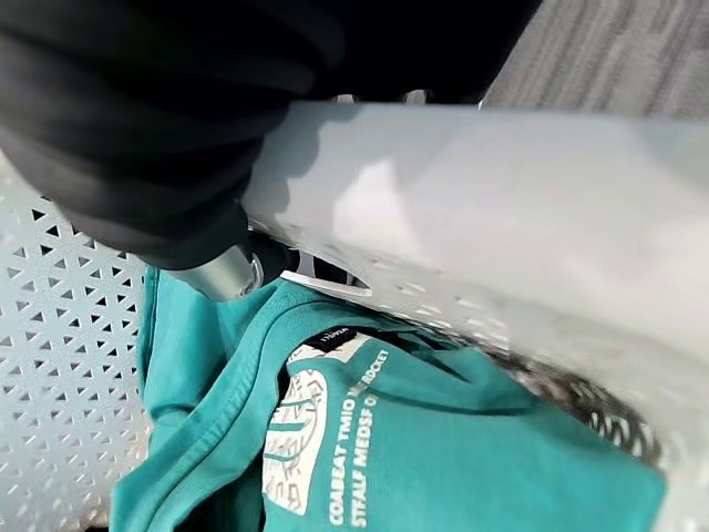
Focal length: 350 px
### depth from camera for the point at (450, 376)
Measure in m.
0.116

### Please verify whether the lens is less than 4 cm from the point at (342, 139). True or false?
False

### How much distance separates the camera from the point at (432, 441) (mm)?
102

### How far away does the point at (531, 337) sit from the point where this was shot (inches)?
3.2

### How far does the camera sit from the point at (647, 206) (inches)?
1.7

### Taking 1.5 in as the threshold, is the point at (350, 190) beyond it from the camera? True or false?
True

